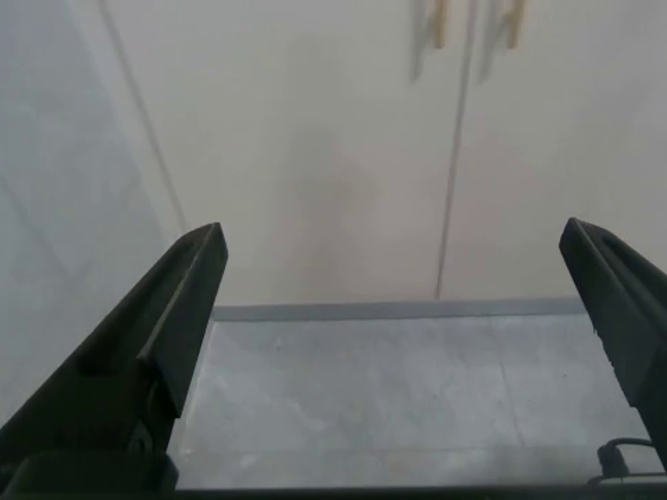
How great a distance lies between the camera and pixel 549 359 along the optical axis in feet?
2.611

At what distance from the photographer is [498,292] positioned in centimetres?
77.8

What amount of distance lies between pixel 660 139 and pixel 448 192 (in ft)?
0.949

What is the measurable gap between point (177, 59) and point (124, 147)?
13.6 centimetres

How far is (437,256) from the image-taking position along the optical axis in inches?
28.32

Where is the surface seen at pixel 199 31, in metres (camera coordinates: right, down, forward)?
(-0.144, -0.235, 0.500)

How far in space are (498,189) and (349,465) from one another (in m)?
0.470

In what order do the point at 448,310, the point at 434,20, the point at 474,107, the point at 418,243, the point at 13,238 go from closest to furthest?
the point at 13,238 < the point at 434,20 < the point at 474,107 < the point at 418,243 < the point at 448,310

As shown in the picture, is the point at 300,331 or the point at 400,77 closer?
the point at 400,77

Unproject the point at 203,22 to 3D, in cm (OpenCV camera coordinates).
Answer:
(-13.8, -24.2, 49.5)

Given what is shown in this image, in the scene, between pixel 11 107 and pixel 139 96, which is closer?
pixel 11 107

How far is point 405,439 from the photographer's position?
71.5cm

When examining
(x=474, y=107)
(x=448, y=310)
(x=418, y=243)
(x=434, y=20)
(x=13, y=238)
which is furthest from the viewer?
(x=448, y=310)

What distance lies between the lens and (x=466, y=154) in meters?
0.598

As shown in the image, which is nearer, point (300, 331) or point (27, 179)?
point (27, 179)

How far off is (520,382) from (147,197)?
66.1cm

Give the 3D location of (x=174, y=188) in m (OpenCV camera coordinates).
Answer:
(-0.215, -0.084, 0.633)

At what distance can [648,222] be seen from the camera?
673 mm

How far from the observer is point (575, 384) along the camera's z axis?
0.756 metres

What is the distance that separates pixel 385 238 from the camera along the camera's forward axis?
0.693 m

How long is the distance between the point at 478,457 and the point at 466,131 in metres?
0.486

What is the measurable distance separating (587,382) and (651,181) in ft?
1.164

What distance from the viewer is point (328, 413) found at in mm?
757
